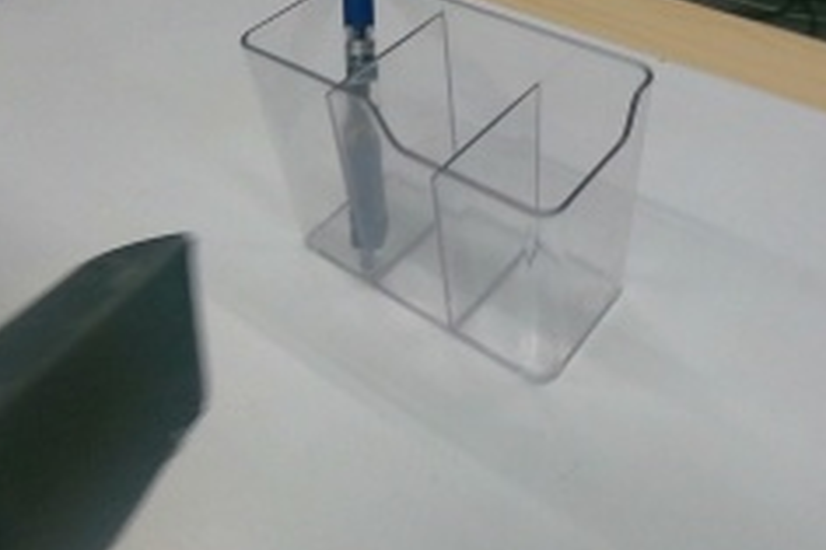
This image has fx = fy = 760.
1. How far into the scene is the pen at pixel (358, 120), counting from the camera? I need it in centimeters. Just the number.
23.9
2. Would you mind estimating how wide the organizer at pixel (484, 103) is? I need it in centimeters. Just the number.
13.5
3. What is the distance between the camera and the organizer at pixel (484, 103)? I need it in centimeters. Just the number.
27.1
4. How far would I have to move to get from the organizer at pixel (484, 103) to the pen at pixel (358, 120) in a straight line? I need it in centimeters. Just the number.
5.2
